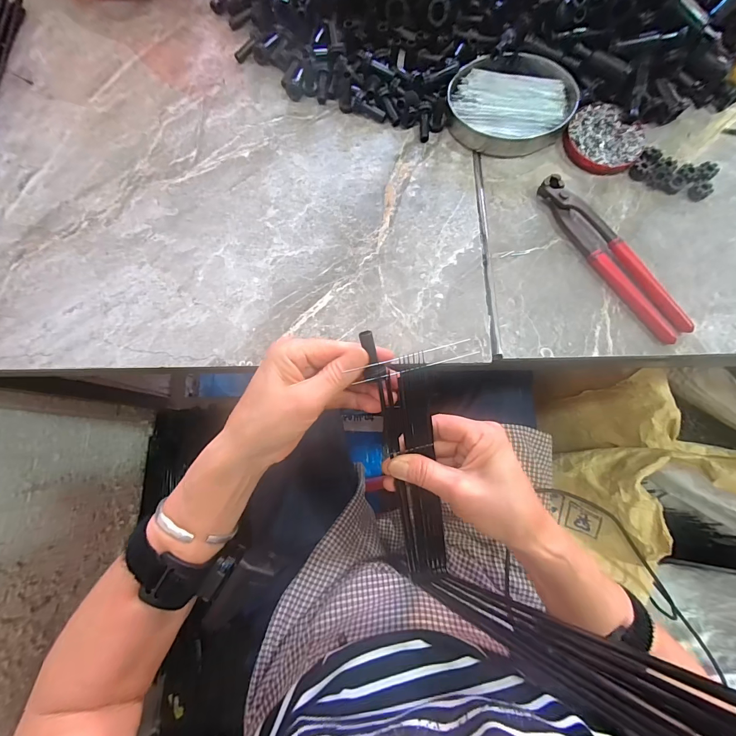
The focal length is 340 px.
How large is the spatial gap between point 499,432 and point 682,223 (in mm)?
317

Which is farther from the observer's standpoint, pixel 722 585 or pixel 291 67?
pixel 722 585

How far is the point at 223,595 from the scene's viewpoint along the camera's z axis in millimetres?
263

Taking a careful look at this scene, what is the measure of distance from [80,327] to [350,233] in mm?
283

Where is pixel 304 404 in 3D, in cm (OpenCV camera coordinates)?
(-4.4, 2.5, 23.8)

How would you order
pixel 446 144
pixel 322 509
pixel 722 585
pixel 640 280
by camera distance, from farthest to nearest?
pixel 722 585 > pixel 322 509 > pixel 446 144 > pixel 640 280

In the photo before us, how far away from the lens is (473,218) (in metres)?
0.365

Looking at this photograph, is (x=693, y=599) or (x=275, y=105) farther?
(x=693, y=599)

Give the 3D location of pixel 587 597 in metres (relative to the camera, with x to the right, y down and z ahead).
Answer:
(0.157, 0.164, 0.246)

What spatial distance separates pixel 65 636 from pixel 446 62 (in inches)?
23.68

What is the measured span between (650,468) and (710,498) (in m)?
0.149

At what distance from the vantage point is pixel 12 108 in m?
0.386

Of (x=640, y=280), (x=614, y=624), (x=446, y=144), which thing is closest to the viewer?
(x=614, y=624)

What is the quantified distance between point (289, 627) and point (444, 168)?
53.1cm

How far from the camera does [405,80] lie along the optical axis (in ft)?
1.238

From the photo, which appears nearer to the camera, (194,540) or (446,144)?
(194,540)

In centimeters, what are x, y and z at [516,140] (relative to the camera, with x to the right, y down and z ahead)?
(15.6, -23.9, 36.2)

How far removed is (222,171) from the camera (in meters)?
0.376

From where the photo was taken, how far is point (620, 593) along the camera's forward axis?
0.265 metres

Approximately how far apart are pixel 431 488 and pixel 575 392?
0.417 m

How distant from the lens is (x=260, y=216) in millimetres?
364

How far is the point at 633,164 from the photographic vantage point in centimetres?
36.4

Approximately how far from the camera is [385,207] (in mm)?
367
